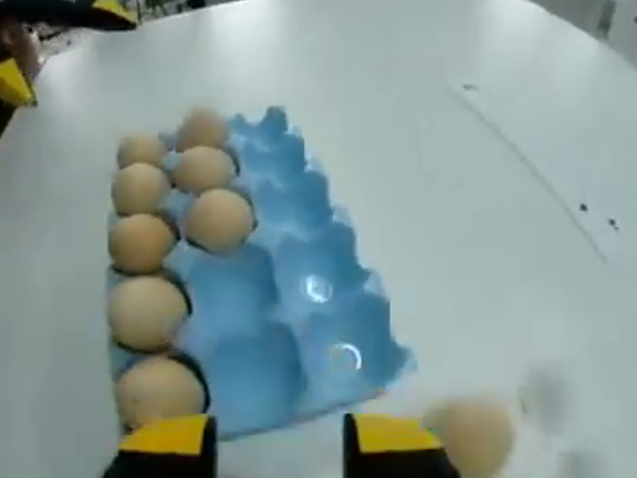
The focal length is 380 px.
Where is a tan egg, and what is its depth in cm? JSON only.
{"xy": [217, 219], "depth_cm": 20.0}
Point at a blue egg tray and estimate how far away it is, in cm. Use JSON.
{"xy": [285, 333], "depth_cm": 17.7}
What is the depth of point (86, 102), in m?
0.438
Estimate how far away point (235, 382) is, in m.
0.167
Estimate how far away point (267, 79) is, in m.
0.410
